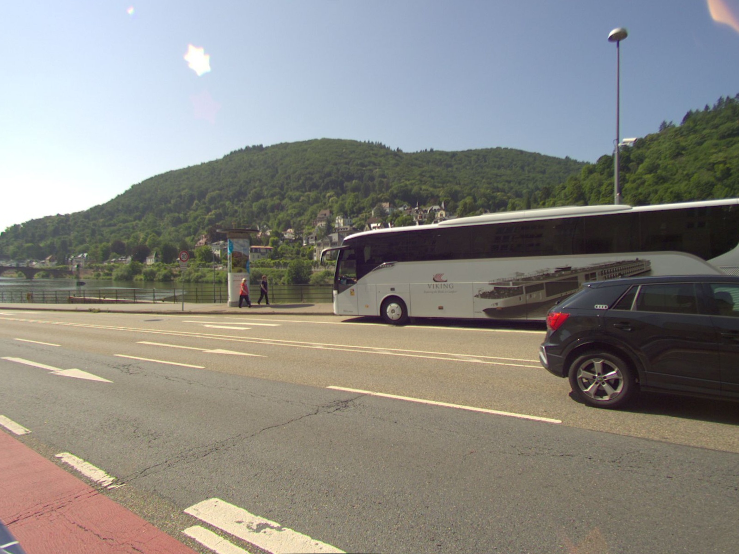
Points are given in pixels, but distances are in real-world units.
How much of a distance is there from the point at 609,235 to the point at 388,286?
7.12 meters

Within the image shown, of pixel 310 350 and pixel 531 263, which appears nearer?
pixel 310 350

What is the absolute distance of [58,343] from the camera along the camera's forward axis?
12.4m

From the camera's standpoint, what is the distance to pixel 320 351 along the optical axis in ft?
33.9

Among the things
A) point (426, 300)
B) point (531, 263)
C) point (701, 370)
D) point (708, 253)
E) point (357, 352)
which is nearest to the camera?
point (701, 370)

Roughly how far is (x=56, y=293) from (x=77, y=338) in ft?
92.0

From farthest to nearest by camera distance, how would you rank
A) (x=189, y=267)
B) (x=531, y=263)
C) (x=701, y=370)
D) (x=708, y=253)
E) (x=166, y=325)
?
(x=189, y=267)
(x=166, y=325)
(x=531, y=263)
(x=708, y=253)
(x=701, y=370)

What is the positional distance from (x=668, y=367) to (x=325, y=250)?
13783 mm

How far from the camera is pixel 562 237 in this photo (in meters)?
14.1

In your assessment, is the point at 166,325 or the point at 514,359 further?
the point at 166,325

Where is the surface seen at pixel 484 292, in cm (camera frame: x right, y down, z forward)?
(372, 51, 1527)

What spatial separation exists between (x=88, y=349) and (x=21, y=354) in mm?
1391

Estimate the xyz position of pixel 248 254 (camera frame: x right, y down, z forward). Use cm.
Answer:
(-688, -127, 2569)

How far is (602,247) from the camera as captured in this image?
13.6 metres

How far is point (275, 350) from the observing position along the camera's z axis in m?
10.6

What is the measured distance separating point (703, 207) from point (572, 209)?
120 inches

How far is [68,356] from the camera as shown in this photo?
32.3ft

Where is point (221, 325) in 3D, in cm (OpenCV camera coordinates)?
(-583, 188, 1779)

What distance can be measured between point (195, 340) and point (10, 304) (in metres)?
39.2

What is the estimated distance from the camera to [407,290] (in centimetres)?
1654

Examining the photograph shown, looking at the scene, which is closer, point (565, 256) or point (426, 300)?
point (565, 256)

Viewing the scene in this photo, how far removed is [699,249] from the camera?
496 inches

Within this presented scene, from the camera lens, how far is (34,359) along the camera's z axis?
935 centimetres
